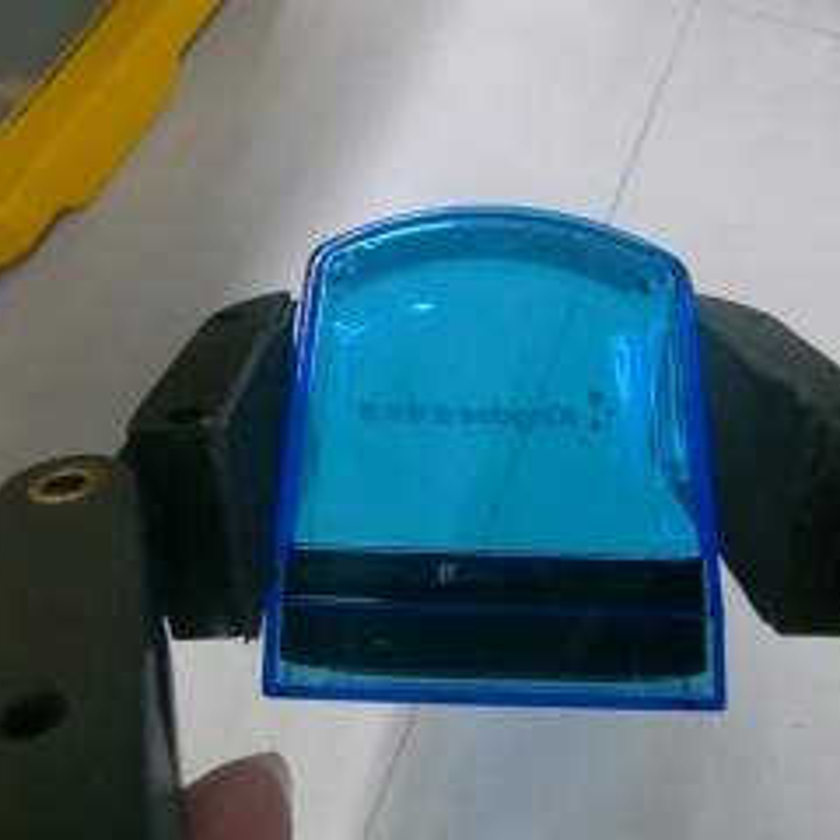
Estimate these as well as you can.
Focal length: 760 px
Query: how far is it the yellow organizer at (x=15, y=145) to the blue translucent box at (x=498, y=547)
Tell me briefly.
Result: Roughly 18.5 cm in a straight line.
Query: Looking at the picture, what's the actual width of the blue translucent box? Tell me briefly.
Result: roughly 5.2 cm
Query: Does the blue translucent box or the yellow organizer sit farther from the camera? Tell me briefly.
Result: Probably the yellow organizer.
